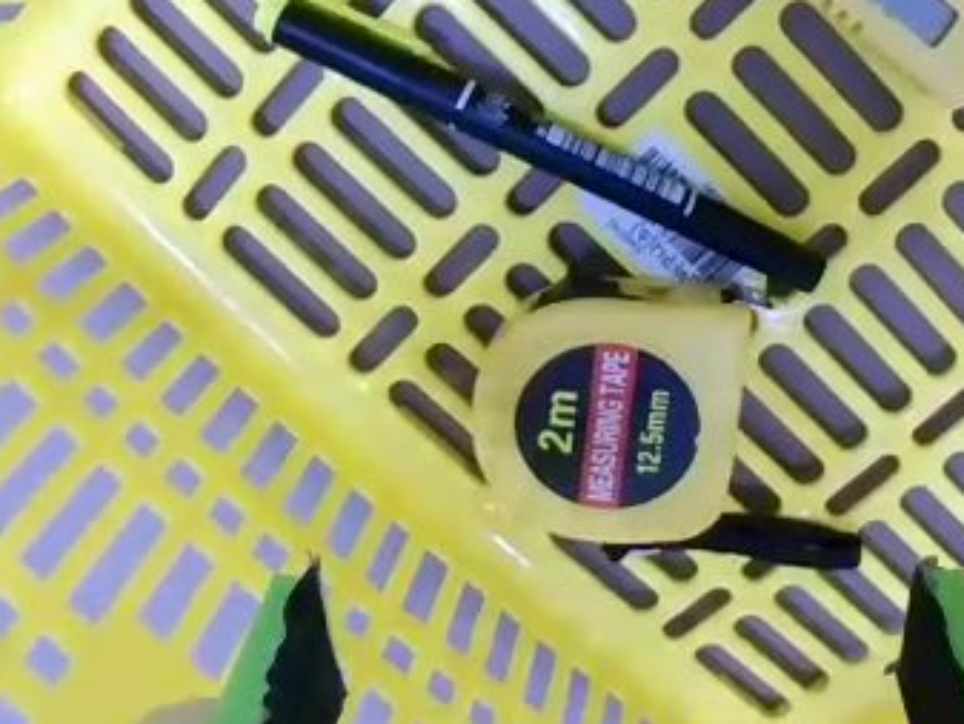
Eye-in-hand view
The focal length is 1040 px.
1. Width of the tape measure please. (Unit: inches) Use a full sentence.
The physical width of the tape measure comes out to 2.2 inches.
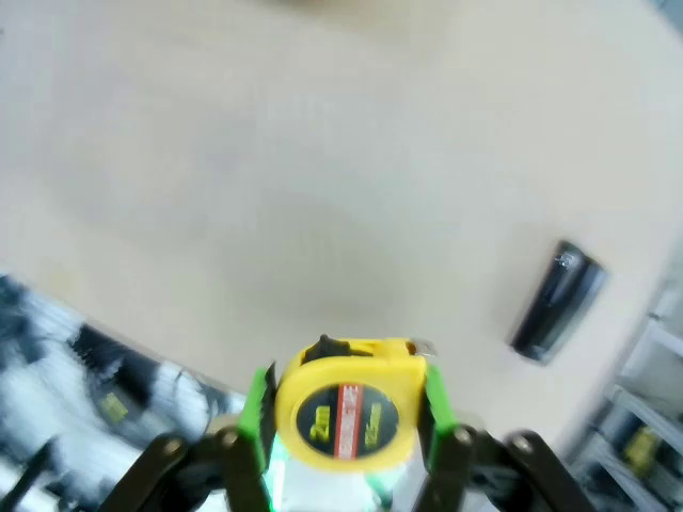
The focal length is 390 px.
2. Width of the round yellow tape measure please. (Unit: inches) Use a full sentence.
The physical width of the round yellow tape measure comes out to 2.1 inches.
